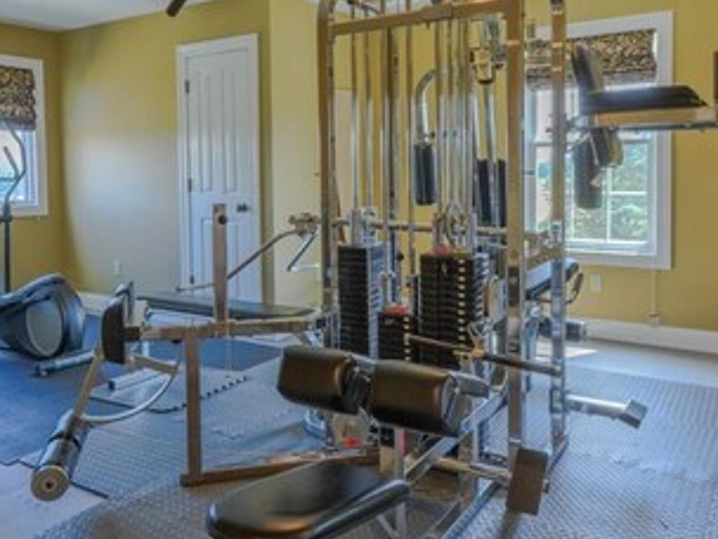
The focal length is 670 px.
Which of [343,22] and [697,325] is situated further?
[697,325]

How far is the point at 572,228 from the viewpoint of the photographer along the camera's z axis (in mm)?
4939

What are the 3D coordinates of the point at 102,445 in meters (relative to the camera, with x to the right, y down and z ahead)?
(-1.17, 0.78, 3.14)

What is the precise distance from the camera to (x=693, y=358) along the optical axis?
14.5 feet

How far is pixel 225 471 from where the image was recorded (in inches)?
110

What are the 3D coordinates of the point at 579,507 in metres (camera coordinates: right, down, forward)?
(0.81, 0.86, 2.64)

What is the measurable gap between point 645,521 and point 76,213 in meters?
5.27

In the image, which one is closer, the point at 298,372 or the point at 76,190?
the point at 298,372

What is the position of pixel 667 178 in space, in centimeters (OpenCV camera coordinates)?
(204, -62, 447)

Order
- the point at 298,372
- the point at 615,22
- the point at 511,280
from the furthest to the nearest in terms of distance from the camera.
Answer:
the point at 615,22 → the point at 511,280 → the point at 298,372

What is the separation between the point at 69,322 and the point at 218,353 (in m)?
1.01

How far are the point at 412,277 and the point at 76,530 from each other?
58.7 inches

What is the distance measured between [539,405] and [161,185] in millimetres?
3490

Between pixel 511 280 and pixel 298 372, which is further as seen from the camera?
pixel 511 280

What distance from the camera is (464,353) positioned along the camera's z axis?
239cm

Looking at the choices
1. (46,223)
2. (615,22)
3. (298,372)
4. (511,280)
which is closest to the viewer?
(298,372)

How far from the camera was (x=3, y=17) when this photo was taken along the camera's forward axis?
532 cm

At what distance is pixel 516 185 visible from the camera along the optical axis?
7.96ft

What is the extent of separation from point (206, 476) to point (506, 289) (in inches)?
54.6

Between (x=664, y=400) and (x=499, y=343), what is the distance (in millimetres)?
1594

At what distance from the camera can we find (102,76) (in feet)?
18.7

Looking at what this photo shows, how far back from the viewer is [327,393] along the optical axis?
2.02 meters

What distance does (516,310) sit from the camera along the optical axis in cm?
250
